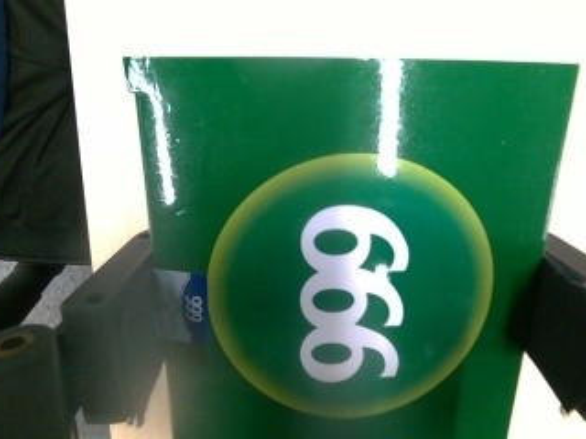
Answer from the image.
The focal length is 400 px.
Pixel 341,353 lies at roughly 7.9cm from the camera.
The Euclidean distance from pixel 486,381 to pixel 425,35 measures 28.3cm.
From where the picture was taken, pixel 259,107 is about 6.9cm away.
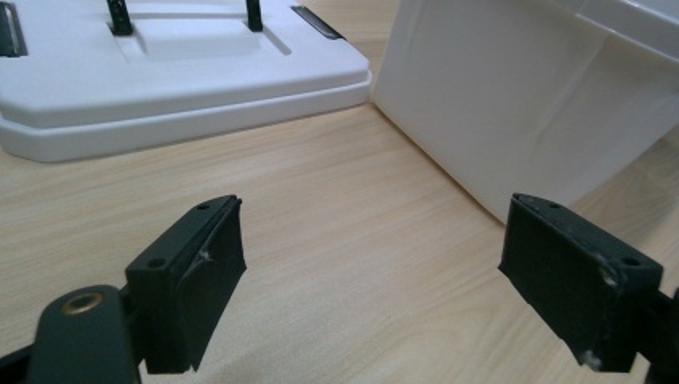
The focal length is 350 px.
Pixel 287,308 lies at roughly 15.4cm from the camera.
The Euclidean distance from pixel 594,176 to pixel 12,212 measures 28.3cm.
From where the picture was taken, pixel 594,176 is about 18.2cm away.
